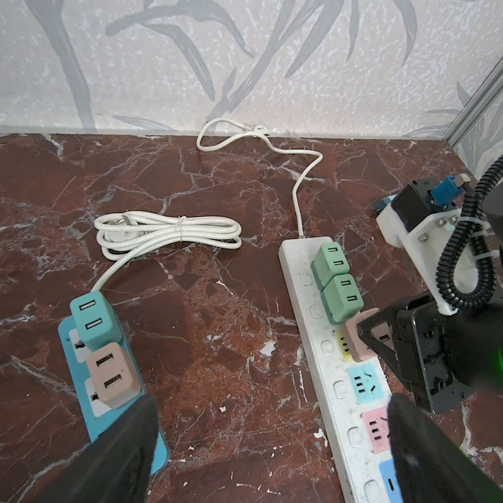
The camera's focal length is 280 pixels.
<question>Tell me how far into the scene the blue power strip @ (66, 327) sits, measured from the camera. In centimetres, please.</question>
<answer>27.7 centimetres</answer>
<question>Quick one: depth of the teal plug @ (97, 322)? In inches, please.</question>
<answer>9.7 inches</answer>
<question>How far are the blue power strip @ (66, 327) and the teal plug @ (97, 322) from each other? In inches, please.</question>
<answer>2.4 inches</answer>
